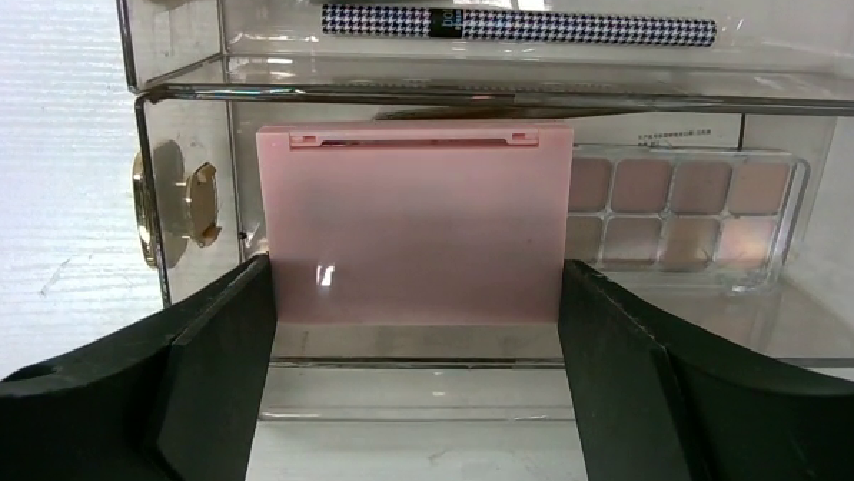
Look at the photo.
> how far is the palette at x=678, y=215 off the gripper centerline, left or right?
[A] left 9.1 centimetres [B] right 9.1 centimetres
[B] right 9.1 centimetres
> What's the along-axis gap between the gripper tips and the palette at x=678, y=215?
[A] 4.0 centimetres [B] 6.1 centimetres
[A] 4.0 centimetres
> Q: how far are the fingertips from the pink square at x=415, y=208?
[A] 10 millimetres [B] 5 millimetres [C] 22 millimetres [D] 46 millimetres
[C] 22 millimetres
